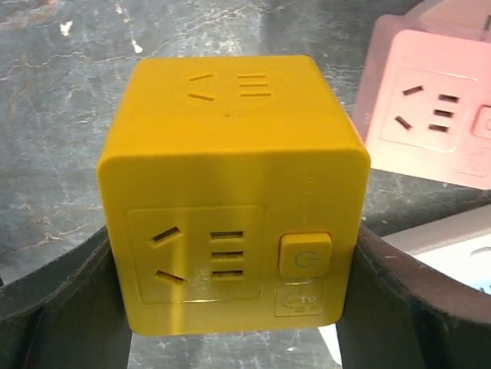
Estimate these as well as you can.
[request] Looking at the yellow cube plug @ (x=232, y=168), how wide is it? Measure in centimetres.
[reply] About 5.8 cm across.
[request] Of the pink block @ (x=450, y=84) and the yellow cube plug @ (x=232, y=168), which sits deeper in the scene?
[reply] The pink block, I'd say.
